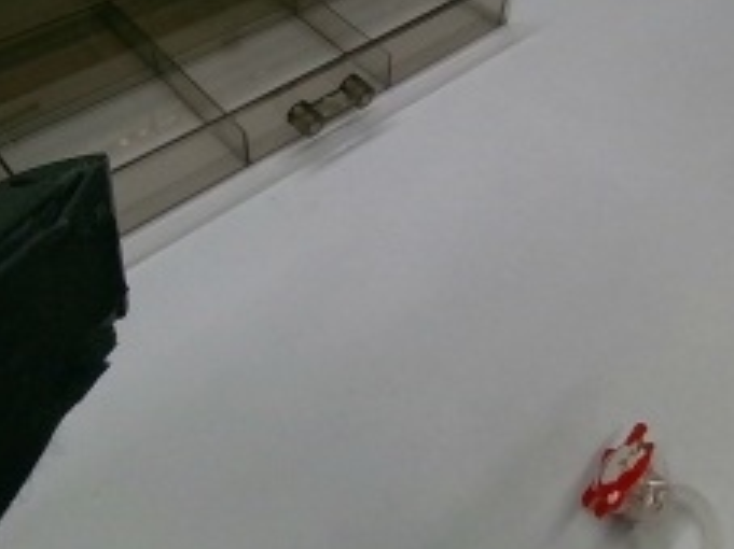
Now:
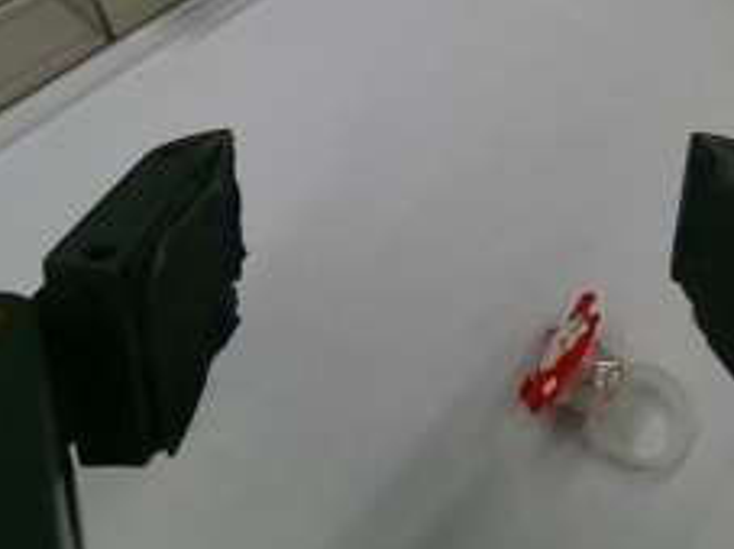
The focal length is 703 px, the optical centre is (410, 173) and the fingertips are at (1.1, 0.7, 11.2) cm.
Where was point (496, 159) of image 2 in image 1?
[562, 302]
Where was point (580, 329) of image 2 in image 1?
[638, 453]
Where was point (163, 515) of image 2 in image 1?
out of view
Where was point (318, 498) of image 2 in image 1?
out of view
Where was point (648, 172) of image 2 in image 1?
[687, 326]
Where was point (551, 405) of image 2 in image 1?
[612, 512]
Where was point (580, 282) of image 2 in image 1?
[633, 414]
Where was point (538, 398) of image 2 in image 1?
[602, 506]
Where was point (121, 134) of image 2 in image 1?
[252, 248]
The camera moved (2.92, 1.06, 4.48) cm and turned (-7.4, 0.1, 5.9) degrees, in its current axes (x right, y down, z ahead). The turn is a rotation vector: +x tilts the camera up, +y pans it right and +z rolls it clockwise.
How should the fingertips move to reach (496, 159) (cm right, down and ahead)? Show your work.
Match in image 1: (562, 302)
Lens distortion: small
Corrected for the turn = (562, 302) rotated by (7.4, -0.1, -5.9) degrees = (566, 194)
Shift in x = 566 - 496 = 70 px
Pixels from centre = 566 - 410 = 156 px
Depth = (focal length · move right - pixels from centre · move ahead) / shift = (703 · 2.92 - 156 · 4.48) / 70 = (2052.76 - 698.88) / 70 = 1353.88 / 70 = 19.3 cm
Right of the camera = (x - centre x) · depth / focal length = (496 - 410) · 19.3 / 703 = 2.4 cm
Down from the camera = (y - centre y) · depth / focal length = (159 - 173) · 19.3 / 703 = -0.4 cm
From the fingertips = (right, down, depth) - fingertips = (2.4, -0.4, 19.3) - (1.1, 0.7, 11.2) = (1.3, -1.1, 8.1) cm
Would the fingertips close on that exact spot? no
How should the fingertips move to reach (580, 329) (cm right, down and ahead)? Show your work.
Match in image 1: (638, 453)
Lens distortion: small
Corrected for the turn = (638, 453) rotated by (7.4, -0.1, -5.9) degrees = (650, 329)
Shift in x = 650 - 580 = 70 px
Pixels from centre = 650 - 410 = 240 px
Depth = (focal length · move right - pixels from centre · move ahead) / shift = (703 · 2.92 - 240 · 4.48) / 70 = (2052.76 - 1075.2) / 70 = 977.56 / 70 = 14.0 cm
Right of the camera = (x - centre x) · depth / focal length = (580 - 410) · 14.0 / 703 = 3.4 cm
Down from the camera = (y - centre y) · depth / focal length = (329 - 173) · 14.0 / 703 = 3.1 cm
From the fingertips = (right, down, depth) - fingertips = (3.4, 3.1, 14.0) - (1.1, 0.7, 11.2) = (2.3, 2.4, 2.8) cm
Would the fingertips close on that exact spot? no
